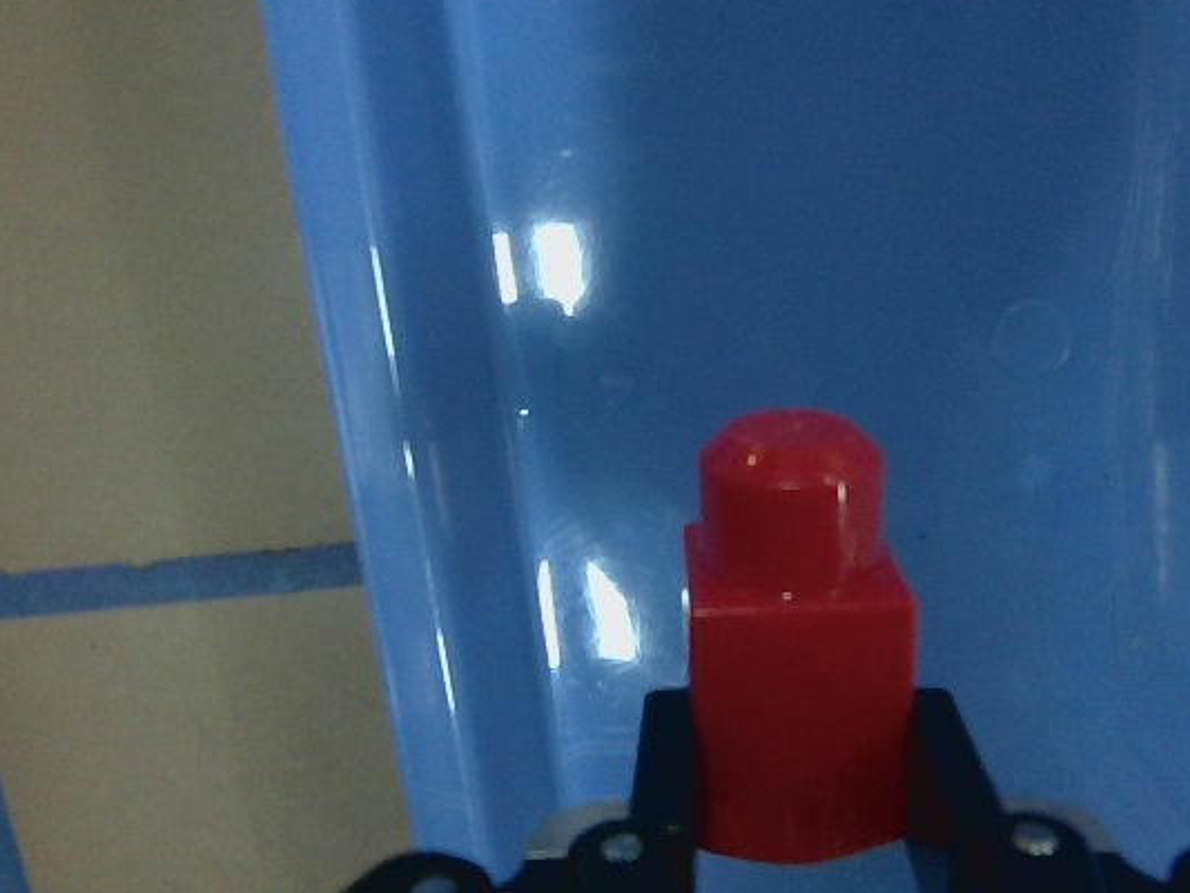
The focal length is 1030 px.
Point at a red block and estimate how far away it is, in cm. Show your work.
Position in the image: (803, 602)
Opposite edges: (796, 410), (808, 860)
Apparent size = sqrt((808 - 796)**2 + (860 - 410)**2) = 450 px
Actual size ~ 6.3 cm
Distance from the camera = focal length * actual size / apparent size = 1030 * 6.3 / 450 = 14.4 cm
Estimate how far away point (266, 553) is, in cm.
21.2
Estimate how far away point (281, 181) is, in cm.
19.3
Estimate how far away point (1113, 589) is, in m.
0.227
